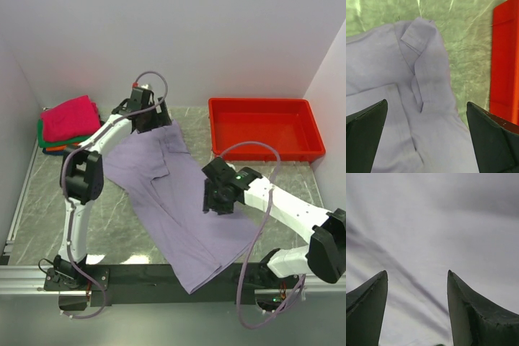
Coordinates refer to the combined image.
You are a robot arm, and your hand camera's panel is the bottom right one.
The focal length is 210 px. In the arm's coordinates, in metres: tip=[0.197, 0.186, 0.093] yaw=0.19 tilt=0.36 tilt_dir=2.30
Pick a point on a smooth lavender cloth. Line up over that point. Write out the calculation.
Smooth lavender cloth: pixel (436, 204)
Going straight down, the gripper lands at: (435, 226)
Gap right in the picture ≈ -0.001 m
Gap up in the picture ≈ 0.024 m
Picture right, in the arm's axes = (cos(yaw), sin(yaw)) = (cos(0.19), sin(0.19)) = (0.982, 0.189)
Picture up, in the arm's axes = (-sin(yaw), cos(yaw)) = (-0.189, 0.982)
Move = gap right × picture right + gap up × picture up = -0.001 × (0.982, 0.189) + 0.024 × (-0.189, 0.982) = (-0.006, 0.023) m
New position = tip + move = (0.197, 0.186) + (-0.006, 0.023) = (0.191, 0.209) m
Distance to move = √((-0.006)² + 0.023²) = 0.024 m
Lined up to begin with (within 0.02 m)? 0.024 ≥ 0.02, so no
